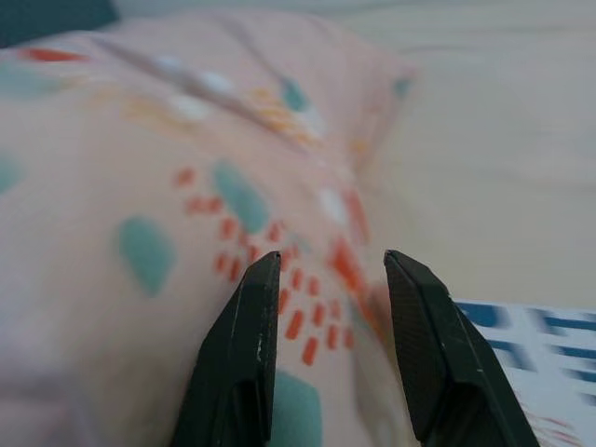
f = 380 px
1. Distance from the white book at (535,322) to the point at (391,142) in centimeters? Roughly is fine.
23 cm
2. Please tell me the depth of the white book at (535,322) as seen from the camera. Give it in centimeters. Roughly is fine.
23 cm
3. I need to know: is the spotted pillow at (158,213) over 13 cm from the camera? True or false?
false
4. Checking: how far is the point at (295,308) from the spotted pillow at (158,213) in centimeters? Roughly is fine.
6 cm
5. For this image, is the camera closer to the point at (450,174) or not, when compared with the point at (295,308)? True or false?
false
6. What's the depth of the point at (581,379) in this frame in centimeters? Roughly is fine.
20 cm
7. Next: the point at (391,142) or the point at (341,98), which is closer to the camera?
the point at (341,98)
